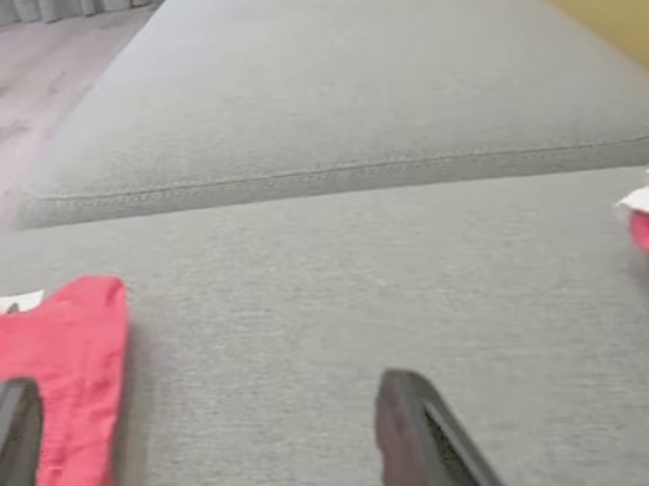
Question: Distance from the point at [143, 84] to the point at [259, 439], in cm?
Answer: 61.4 centimeters.

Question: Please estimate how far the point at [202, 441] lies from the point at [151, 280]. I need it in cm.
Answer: 12.4 centimeters.

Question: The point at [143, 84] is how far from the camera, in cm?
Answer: 81.0 centimeters.

